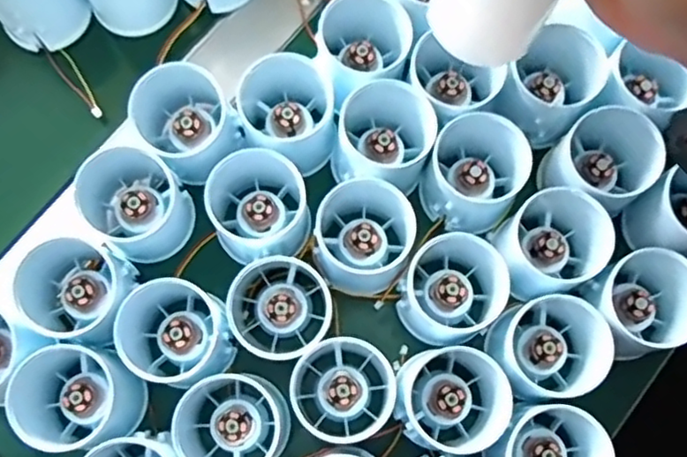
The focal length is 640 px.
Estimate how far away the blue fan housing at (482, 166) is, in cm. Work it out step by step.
Endpoints: (495, 114), (448, 232)
Real span ≈ 7.2 cm
Span in pixels = √((495 - 448)² + (232 - 114)²) = 127 px
Depth = focal length · real span / span in pixels = 640 · 7.2 / 127 = 36.3 cm
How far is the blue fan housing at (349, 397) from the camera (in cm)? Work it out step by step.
Endpoints: (342, 336), (342, 446)
Real span ≈ 5.8 cm
Span in pixels = 446 - 336 = 110 px
Depth = focal length · real span / span in pixels = 640 · 5.8 / 110 = 33.7 cm
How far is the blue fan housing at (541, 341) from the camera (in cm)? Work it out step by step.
Endpoints: (484, 346), (614, 346)
Real span ≈ 6.9 cm
Span in pixels = 614 - 484 = 130 px
Depth = focal length · real span / span in pixels = 640 · 6.9 / 130 = 34.0 cm
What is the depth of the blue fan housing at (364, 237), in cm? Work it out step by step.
Endpoints: (364, 178), (364, 297)
Real span ≈ 6.5 cm
Span in pixels = 297 - 178 = 119 px
Depth = focal length · real span / span in pixels = 640 · 6.5 / 119 = 35.0 cm
